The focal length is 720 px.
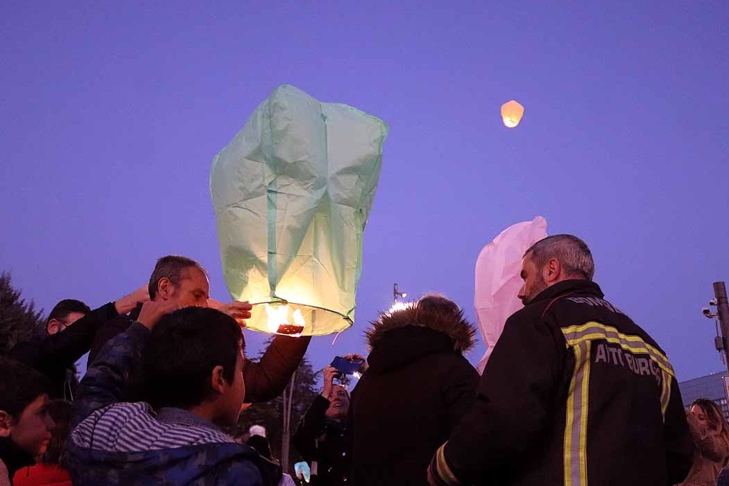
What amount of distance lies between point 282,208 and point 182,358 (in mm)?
1411

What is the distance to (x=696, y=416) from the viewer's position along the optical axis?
500cm

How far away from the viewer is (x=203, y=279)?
3.14 m

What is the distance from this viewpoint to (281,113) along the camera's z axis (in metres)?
3.49

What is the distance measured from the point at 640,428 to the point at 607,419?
148 millimetres

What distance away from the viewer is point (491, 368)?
2714mm

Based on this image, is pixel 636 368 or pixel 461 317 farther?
pixel 461 317

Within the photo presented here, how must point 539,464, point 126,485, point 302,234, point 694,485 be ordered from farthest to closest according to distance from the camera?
1. point 694,485
2. point 302,234
3. point 539,464
4. point 126,485

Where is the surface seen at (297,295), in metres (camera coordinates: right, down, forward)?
(-0.31, 0.24, 3.32)

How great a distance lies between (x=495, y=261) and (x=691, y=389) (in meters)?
47.6

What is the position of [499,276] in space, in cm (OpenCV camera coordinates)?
(89, 22, 471)

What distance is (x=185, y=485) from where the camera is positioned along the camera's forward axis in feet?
5.75

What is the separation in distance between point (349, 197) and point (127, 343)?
154cm

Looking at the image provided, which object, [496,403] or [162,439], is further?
[496,403]

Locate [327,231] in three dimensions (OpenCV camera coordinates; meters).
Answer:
(-0.18, -0.06, 3.45)

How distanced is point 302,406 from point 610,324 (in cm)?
3458

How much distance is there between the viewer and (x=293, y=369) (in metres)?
3.50

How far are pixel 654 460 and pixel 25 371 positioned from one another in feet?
8.03

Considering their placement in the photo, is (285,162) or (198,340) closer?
(198,340)

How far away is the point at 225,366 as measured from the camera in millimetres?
2102

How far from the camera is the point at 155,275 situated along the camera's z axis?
3113mm

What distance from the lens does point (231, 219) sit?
3469 mm

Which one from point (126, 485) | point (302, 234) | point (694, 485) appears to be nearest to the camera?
point (126, 485)
